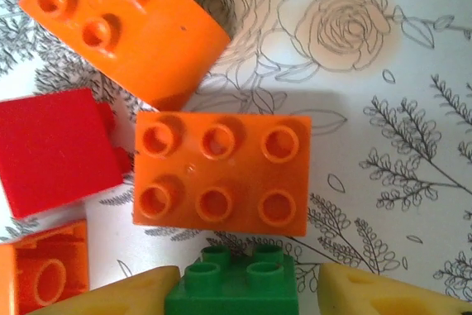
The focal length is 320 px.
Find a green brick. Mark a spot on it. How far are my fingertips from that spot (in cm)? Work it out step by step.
Where the fingertips would meet: at (250, 279), depth ≈ 9.3 cm
Green brick: at (231, 314), depth ≈ 7.2 cm
Forward = object depth - fingertip depth = 7.2 - 9.3 = -2.1 cm
Right of the fingertips ≈ -0.4 cm
Down from the fingertips ≈ 0.0 cm
Distance = √(forward² + right² + down²) = √((-2.1)² + (-0.4)² + 0.0²) = 2.1 cm
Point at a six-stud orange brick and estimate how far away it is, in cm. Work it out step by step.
Pixel: (221, 178)
Edges: (135, 169), (308, 177)
Apparent size = √((308 - 135)² + (177 - 169)²) = 173 px
True size ≈ 4.7 cm
Depth = focal length × true size / apparent size = 320 × 4.7 / 173 = 8.7 cm
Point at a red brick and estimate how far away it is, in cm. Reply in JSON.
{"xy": [50, 149], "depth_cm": 8.9}
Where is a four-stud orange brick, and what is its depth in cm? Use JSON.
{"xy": [120, 25], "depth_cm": 8.9}
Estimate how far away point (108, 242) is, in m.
0.110
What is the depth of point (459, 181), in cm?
9.7
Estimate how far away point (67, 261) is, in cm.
10.4
